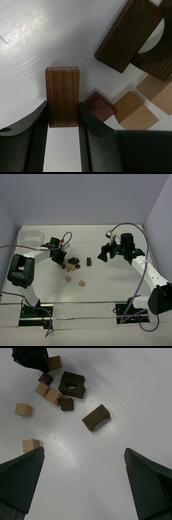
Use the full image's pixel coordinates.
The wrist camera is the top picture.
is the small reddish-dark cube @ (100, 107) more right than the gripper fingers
Yes.
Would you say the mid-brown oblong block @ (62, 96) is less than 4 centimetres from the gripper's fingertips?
Yes.
